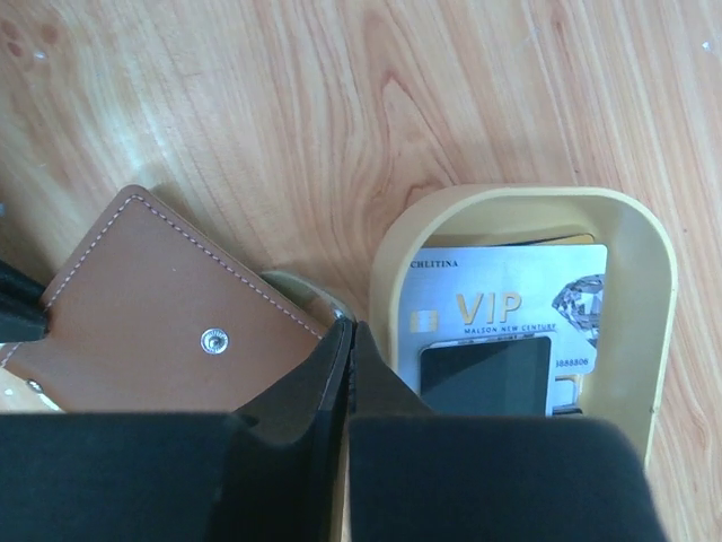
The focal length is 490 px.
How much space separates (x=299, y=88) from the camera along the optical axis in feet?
0.55

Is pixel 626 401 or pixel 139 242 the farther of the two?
pixel 626 401

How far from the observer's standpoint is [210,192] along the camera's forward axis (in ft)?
0.56

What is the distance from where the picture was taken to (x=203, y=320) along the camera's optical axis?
0.547ft

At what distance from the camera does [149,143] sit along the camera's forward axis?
16.4 cm

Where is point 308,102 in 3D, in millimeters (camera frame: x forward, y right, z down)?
(170, -18, -59)

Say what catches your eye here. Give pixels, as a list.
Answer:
- adjacent oval tan dish (528, 201)

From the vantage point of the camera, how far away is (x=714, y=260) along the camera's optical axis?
0.22m

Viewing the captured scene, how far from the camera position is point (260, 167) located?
172mm

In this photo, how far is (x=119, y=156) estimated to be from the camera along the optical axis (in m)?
0.16

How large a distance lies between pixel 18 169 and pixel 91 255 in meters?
0.04

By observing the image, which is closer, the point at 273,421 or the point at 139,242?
the point at 273,421

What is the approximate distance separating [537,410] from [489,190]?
100 mm

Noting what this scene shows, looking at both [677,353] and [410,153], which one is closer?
[410,153]

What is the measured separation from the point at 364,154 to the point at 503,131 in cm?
5.5

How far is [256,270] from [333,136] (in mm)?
56

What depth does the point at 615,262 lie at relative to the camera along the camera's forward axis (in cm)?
19.0

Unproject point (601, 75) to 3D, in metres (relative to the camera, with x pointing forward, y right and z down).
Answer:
(0.186, 0.094, -0.077)
